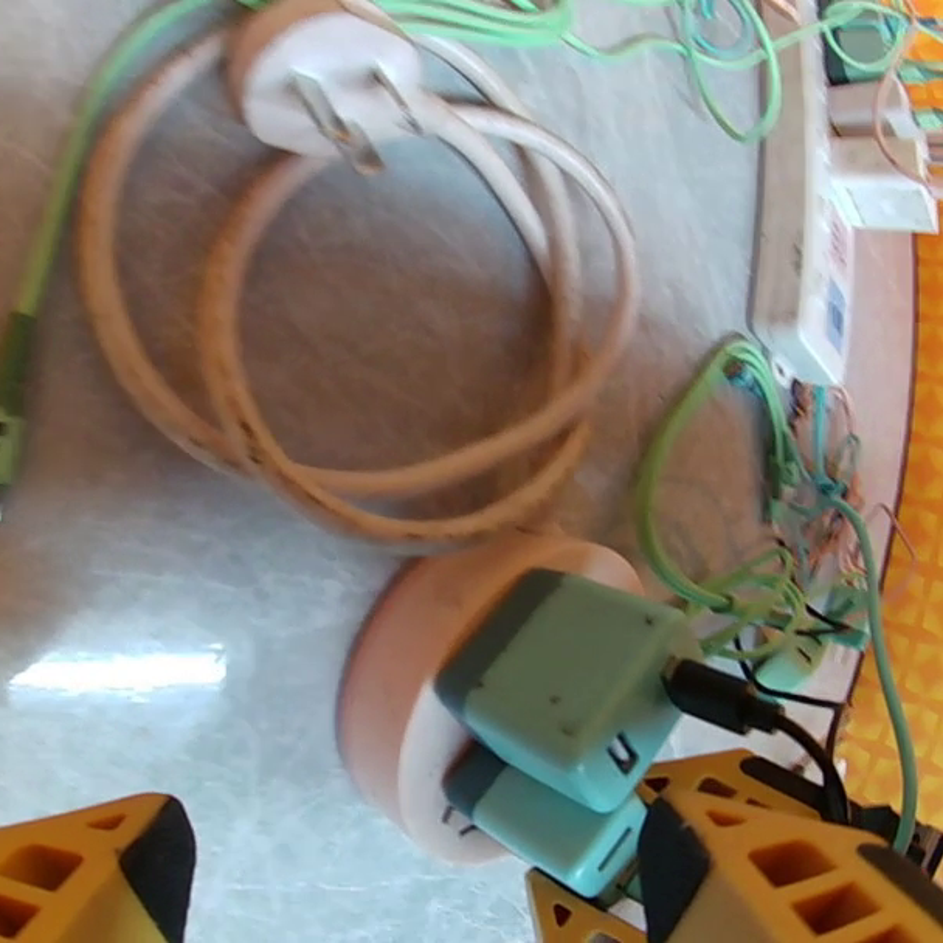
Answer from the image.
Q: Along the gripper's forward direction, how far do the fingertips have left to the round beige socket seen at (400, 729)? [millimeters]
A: About 46 mm
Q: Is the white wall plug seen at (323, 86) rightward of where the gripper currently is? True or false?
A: False
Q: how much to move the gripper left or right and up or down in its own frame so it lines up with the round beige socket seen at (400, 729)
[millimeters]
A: Left: 3 mm, down: 29 mm
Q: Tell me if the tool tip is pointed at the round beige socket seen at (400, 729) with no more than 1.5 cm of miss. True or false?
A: False
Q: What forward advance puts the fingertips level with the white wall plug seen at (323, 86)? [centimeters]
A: About 6.9 cm
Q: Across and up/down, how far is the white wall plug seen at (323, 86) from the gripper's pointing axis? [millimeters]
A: Left: 18 mm, up: 105 mm
